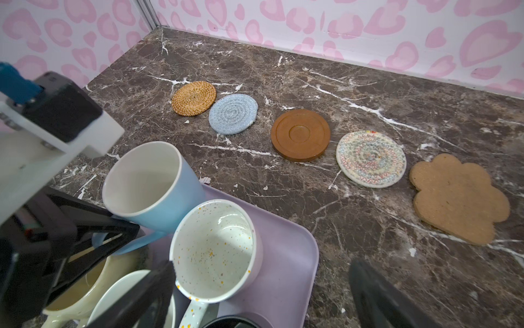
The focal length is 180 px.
(1) Say how far the tool tip is from the light blue mug at (158, 184). Give it in centimetres. Tell me briefly.
Solution: It measures 20.5 centimeters.
(2) Lateral offset, tool tip to the lavender tray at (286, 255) (centimetres)? Tell me briefly.
Solution: Should be 3.9 centimeters right.
(3) Along the approach direction, how far must the gripper still advance to reach the grey-blue crocheted coaster at (232, 113) (centimetres)? Tell me briefly.
Solution: Roughly 33.5 centimeters.
(4) Is the brown disc coaster at (300, 134) on the gripper's right or left side? Tell me briefly.
Solution: Looks like right.
(5) the speckled white mug at (212, 249) or the orange rattan coaster at (194, 98) closer to fingers
Tell me briefly.
Solution: The answer is the speckled white mug.
(6) Distance from the jaw tips to the cork paw coaster at (459, 199) along the approach axis (centimetres)? Tell me briefly.
Solution: About 14.9 centimeters, forward only.
(7) Along the line the hand is pointing, how far ahead of the fingertips does the beige woven coaster at (370, 158) lie (centimetres)? Tell me briefly.
Solution: Around 21.5 centimeters to go.
(8) How much more must the gripper move forward for its fingers to be level with the brown disc coaster at (300, 134) (centimetres)? Tell me briefly.
Solution: Looks like 26.9 centimeters.
